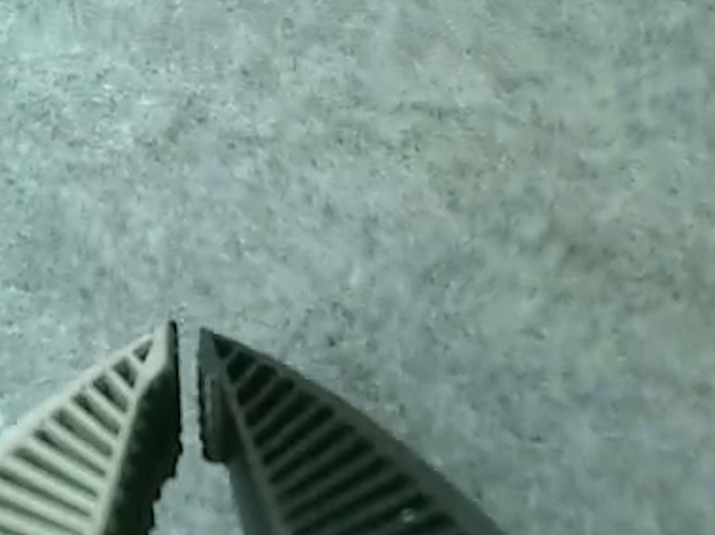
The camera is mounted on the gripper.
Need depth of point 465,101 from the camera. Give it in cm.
Roughly 19.7cm.

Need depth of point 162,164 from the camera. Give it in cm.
Roughly 18.5cm.

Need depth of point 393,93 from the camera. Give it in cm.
Roughly 19.5cm.

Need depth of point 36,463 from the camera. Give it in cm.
Roughly 9.6cm.

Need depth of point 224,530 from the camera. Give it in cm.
Roughly 17.2cm.

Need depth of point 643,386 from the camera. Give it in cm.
Roughly 19.4cm.

